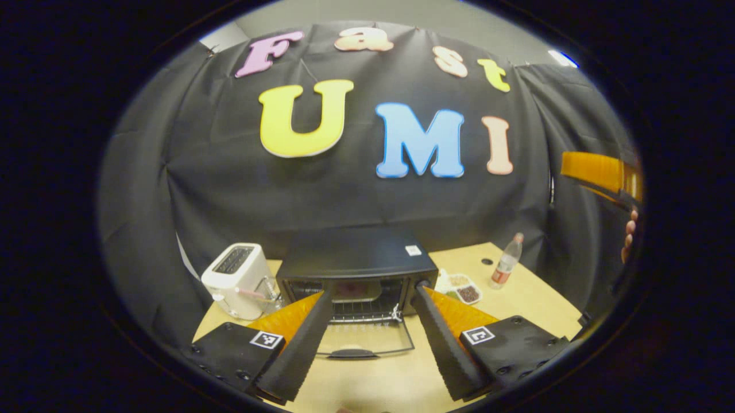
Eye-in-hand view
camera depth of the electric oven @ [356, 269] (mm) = 359
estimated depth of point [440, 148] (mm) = 627
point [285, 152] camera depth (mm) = 560
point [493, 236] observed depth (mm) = 797
